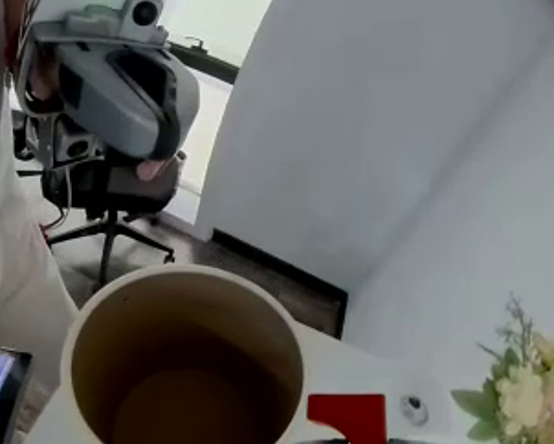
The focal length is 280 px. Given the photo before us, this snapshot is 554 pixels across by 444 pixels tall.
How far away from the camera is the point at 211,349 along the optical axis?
0.287m

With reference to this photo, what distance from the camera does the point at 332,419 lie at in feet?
0.302

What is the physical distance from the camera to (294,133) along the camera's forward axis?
1380mm

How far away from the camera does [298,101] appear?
4.325 feet

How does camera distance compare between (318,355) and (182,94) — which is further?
(318,355)

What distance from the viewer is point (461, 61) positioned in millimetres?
979

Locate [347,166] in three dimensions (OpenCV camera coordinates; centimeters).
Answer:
(32.5, -27.7, 134.0)

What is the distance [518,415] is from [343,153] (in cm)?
129.6

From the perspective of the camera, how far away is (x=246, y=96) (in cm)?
139.3

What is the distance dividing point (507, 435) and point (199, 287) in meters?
0.308

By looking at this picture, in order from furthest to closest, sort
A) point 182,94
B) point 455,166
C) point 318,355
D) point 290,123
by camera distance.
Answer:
point 290,123
point 455,166
point 318,355
point 182,94

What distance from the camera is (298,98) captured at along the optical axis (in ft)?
4.303

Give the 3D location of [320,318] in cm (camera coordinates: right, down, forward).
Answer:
(23.5, 55.6, 154.7)

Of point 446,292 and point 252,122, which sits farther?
point 252,122

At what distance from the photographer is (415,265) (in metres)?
0.920

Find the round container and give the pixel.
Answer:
[81, 345]

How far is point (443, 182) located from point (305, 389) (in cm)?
117.3

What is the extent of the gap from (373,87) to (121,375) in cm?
129.9
